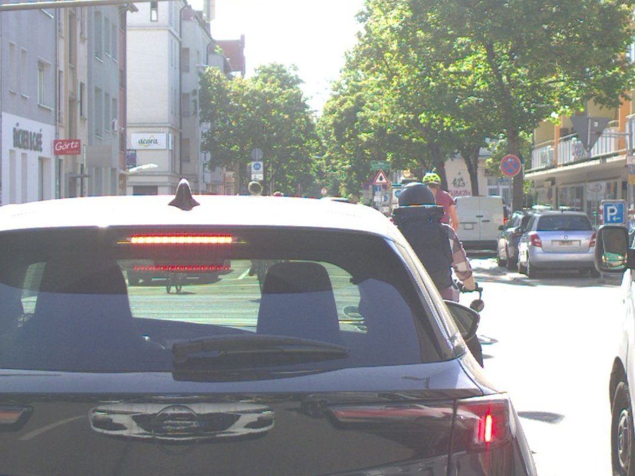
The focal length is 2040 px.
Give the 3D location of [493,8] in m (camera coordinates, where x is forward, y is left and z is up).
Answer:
(53.91, -4.66, 6.04)

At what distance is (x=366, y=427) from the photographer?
4657 mm

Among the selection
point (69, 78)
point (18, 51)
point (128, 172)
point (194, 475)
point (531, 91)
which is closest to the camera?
point (194, 475)

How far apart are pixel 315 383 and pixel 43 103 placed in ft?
173

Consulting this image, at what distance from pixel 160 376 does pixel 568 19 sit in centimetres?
4881

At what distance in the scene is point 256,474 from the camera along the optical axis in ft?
14.7

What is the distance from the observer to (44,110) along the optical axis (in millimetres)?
56643

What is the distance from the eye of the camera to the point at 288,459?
4510 millimetres

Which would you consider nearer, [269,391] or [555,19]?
[269,391]

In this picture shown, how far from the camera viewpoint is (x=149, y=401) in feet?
15.2

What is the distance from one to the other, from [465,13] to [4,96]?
1231 cm

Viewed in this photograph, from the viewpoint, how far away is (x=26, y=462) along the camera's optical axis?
4.62m

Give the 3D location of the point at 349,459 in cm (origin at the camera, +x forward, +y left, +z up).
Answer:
(456, -7, -49)

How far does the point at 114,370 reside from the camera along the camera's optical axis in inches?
186

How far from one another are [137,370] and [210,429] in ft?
0.92

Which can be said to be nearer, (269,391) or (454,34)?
(269,391)

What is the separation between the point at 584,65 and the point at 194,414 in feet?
163

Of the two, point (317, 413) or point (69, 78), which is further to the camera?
point (69, 78)

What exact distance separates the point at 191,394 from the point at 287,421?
0.23m

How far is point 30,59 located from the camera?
5494 cm

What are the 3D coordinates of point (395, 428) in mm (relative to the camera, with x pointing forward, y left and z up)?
(4609, -177, -427)

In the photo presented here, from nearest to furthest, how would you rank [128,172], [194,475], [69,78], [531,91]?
[194,475] → [531,91] → [69,78] → [128,172]

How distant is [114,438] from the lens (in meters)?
4.56
